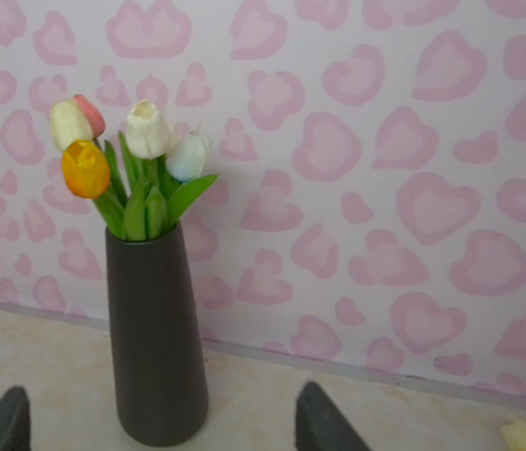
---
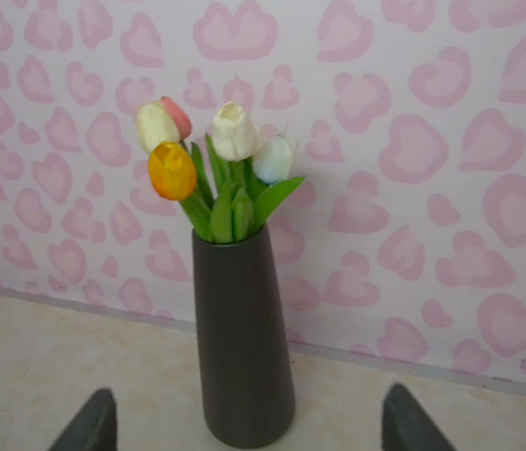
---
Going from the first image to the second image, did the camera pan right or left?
left

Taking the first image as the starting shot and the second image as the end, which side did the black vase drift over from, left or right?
left

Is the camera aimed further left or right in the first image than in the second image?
right

